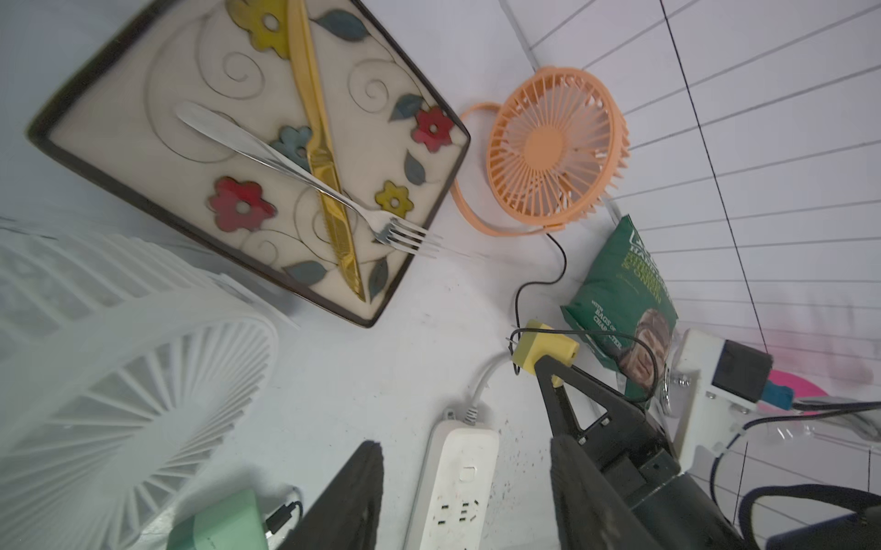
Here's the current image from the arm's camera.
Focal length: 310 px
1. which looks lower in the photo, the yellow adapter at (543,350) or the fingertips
The fingertips.
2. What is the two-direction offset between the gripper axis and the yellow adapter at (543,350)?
7.5 cm right, 7.3 cm down.
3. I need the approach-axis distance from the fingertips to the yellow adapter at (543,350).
Roughly 13.1 cm.
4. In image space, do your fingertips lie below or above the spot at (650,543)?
Above.
